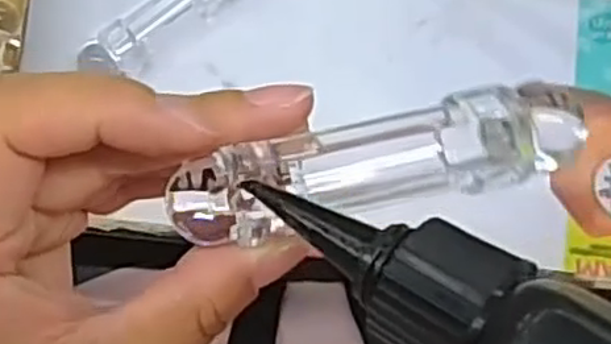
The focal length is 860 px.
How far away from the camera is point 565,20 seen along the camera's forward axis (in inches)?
16.93

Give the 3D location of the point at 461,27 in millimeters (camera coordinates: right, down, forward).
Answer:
(75, -70, 425)

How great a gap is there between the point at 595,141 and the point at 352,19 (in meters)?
0.13

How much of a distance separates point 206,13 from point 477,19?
0.13 meters

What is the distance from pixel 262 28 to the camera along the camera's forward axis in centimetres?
41.5

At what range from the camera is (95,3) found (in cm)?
40.9

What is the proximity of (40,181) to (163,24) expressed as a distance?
0.819ft

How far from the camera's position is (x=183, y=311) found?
0.18 meters

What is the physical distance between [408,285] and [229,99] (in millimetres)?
57

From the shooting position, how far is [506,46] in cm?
42.7

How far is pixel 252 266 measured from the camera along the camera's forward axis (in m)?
0.19

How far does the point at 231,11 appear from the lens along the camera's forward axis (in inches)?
16.28

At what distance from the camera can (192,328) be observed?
0.19 metres

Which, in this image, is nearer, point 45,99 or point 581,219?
point 45,99

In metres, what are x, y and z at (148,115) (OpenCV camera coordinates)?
(-0.031, -0.011, 0.164)

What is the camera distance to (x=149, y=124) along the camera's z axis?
16.3 cm

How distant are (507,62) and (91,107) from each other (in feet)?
1.00

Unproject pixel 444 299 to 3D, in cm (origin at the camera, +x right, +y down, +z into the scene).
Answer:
(2.2, 2.1, 14.7)

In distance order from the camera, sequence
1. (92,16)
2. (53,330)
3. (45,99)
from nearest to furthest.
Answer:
(45,99) → (53,330) → (92,16)

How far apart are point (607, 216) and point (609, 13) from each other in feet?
0.32

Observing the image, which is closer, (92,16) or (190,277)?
(190,277)

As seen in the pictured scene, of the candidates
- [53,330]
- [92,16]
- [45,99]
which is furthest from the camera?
[92,16]
